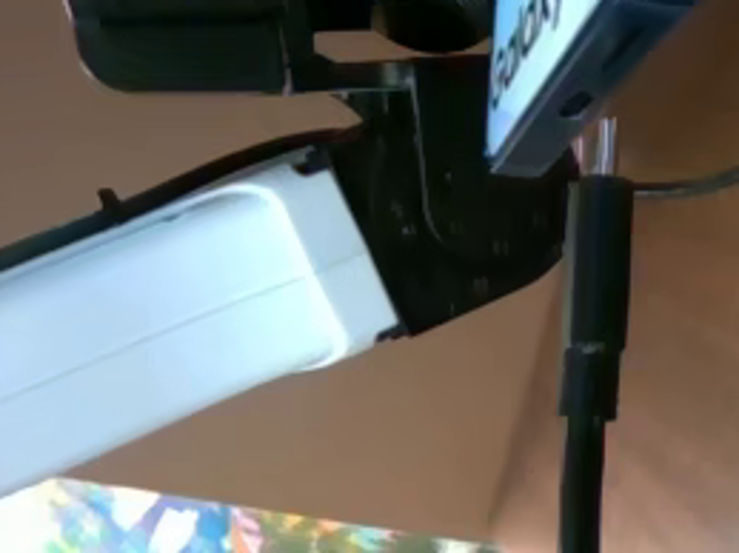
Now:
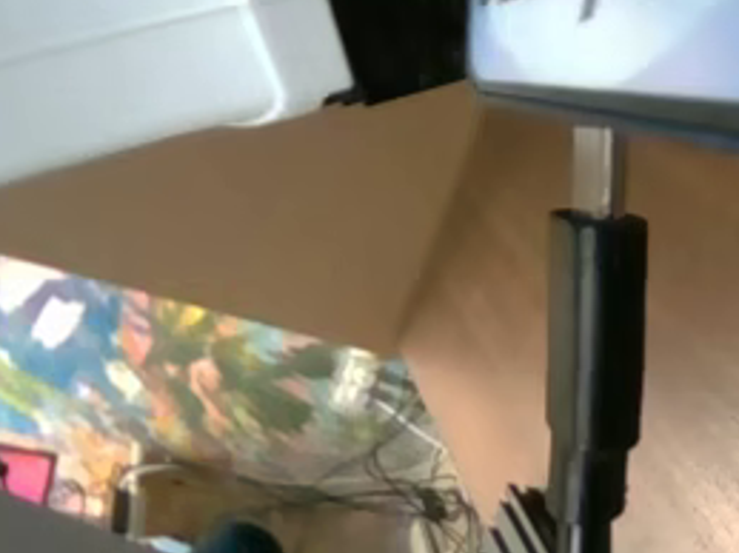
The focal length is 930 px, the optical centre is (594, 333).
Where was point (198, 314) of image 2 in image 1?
[299, 517]
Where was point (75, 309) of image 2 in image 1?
[189, 517]
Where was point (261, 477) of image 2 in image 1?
out of view
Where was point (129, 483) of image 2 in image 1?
out of view
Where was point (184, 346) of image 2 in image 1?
[291, 543]
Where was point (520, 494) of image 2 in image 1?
out of view
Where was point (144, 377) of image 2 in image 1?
out of view
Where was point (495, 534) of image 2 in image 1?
out of view
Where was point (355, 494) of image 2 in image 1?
out of view
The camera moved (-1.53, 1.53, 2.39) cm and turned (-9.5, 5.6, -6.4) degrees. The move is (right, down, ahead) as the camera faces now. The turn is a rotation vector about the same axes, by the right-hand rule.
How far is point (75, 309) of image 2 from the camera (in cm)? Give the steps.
Same point in image 1: (189, 517)
Lens distortion: small
With the camera's turn undone = (189, 517) rotated by (9.5, -5.6, 6.4) degrees = (73, 313)
Parallax in y = 313 - 309 = 4 px, too small to triangulate
Estimated depth ≈ 219.1 cm
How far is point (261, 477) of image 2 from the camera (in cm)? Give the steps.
Same point in image 1: out of view, so can't triangulate
Estimated depth ≈ 249.6 cm
